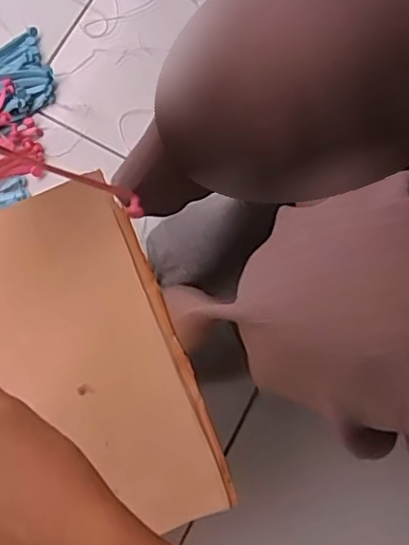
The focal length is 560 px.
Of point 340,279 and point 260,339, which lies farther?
point 260,339

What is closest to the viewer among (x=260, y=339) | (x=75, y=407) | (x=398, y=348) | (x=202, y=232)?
(x=398, y=348)

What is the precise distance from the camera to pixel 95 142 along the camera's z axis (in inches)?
25.82

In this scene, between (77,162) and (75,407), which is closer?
(75,407)

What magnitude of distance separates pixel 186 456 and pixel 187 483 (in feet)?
0.051

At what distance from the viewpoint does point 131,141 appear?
66.4 centimetres

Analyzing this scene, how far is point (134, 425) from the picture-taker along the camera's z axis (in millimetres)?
390

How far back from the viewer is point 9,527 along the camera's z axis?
224 mm

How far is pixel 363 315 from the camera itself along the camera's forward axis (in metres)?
0.234

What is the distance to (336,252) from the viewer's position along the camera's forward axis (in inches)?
9.44

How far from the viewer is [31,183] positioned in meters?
0.637

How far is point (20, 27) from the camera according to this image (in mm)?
645

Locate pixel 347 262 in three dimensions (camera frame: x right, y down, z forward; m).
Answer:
(0.055, -0.006, 0.237)

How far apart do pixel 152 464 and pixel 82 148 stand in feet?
1.301

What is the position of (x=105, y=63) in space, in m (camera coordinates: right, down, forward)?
(-0.121, -0.257, 0.655)

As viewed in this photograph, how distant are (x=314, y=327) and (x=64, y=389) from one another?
205 mm

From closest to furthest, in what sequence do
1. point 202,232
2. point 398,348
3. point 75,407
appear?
point 398,348
point 75,407
point 202,232

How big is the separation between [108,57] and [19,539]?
56.8cm

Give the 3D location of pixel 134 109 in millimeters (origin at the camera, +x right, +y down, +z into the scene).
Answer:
(-85, -200, 662)

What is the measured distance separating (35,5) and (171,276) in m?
0.382

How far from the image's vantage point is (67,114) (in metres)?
0.647

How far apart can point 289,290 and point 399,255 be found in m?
0.045

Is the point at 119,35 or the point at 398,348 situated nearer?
the point at 398,348
